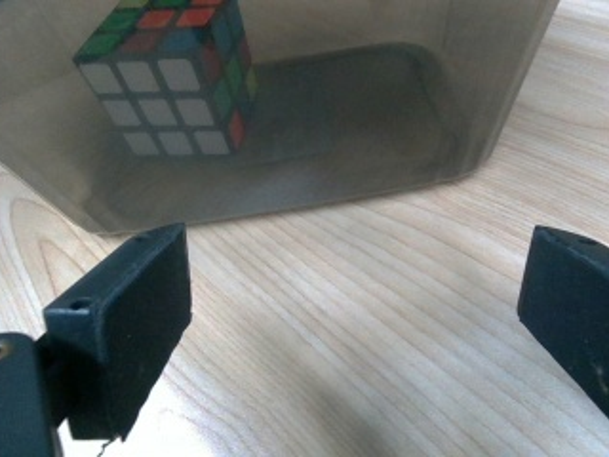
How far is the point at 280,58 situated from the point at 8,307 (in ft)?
0.50

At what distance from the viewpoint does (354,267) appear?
16.3 cm

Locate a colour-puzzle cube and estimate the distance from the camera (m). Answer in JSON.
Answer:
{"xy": [168, 77], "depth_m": 0.123}

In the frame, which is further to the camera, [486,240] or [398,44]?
[486,240]

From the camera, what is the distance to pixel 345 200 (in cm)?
18.4

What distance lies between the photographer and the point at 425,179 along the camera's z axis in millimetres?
176

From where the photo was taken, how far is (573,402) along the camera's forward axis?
124 mm

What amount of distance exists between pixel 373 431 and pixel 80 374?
0.09m

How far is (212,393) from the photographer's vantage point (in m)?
0.14

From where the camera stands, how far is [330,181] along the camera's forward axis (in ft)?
0.56

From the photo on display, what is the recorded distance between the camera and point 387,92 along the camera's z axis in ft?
0.45

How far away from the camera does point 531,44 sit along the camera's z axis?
127mm

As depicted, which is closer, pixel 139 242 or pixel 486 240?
pixel 139 242

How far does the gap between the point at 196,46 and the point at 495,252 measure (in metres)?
0.13

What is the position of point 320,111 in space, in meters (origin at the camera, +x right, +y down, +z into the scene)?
(0.006, -0.039, 0.139)

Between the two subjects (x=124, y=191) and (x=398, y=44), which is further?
(x=124, y=191)

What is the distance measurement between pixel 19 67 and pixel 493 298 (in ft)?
0.55

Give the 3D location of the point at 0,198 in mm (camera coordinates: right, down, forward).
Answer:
(-159, -15, 218)
